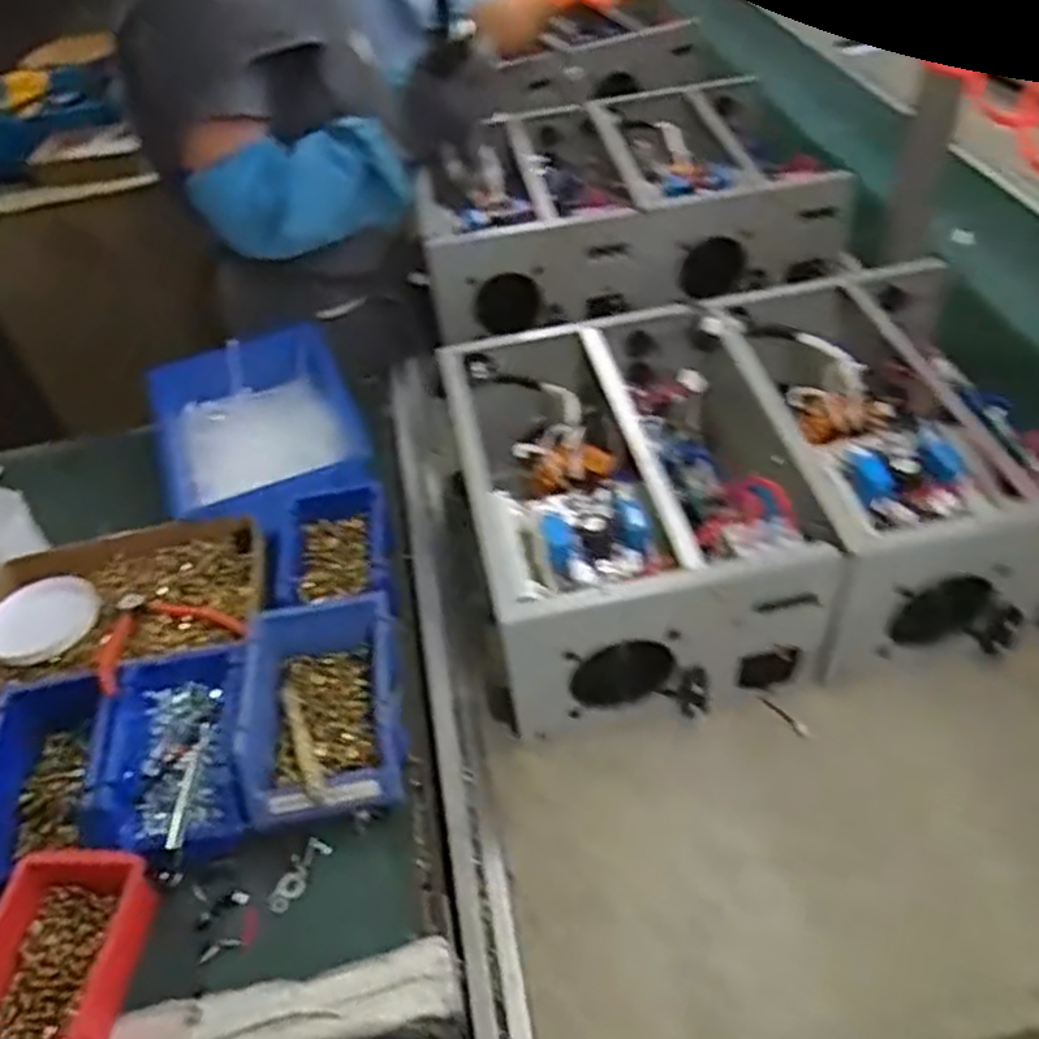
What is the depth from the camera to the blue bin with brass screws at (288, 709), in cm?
75.0
